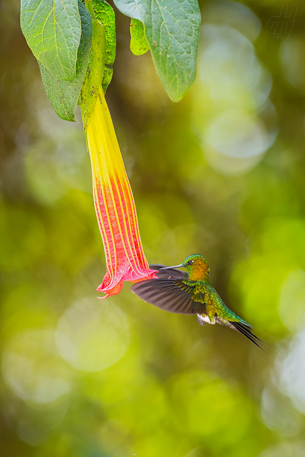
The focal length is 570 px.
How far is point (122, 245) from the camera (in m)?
0.366
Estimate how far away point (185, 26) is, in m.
0.320
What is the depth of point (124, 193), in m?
0.369
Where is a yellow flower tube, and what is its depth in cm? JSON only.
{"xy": [114, 204], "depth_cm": 36.9}
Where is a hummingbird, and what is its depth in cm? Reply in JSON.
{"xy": [191, 295], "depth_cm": 48.1}
